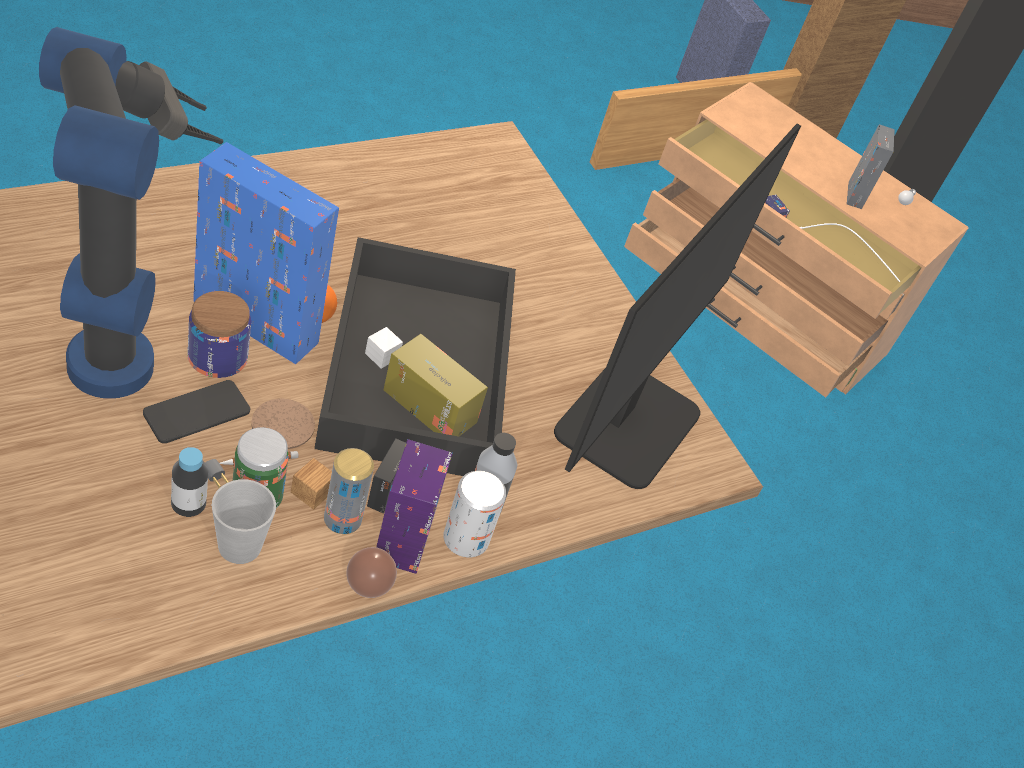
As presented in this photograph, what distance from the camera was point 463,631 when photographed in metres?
2.626

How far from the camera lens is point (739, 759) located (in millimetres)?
2571

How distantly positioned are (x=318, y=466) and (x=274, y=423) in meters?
0.125

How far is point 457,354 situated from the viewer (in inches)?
80.34

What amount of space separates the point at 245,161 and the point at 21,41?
81.97 inches

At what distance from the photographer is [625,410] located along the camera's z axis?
197.1cm

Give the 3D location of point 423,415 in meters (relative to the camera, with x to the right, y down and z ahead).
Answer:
(-0.132, 0.047, 1.923)

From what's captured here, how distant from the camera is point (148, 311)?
1.803 meters

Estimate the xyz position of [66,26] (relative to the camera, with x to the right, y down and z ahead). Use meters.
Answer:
(-1.254, -1.006, 3.622)

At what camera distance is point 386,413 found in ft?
6.336

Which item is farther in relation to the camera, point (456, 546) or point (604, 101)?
point (604, 101)

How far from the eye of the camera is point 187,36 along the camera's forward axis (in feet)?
12.174

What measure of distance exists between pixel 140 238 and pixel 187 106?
1567mm

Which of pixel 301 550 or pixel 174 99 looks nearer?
pixel 301 550

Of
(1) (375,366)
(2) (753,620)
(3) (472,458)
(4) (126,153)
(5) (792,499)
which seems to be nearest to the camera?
(4) (126,153)

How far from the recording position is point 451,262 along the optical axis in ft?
6.812

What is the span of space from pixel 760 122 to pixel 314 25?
144.5 cm
